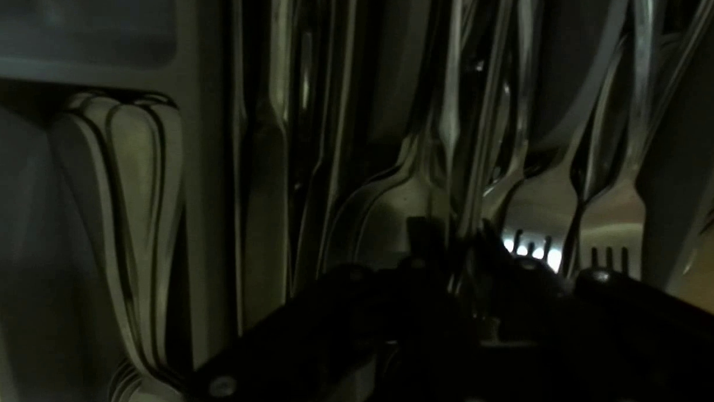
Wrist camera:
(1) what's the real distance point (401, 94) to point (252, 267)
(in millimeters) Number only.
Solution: 90
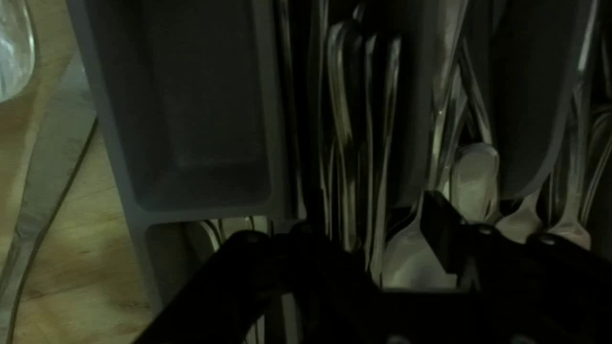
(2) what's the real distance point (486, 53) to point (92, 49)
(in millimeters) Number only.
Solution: 173
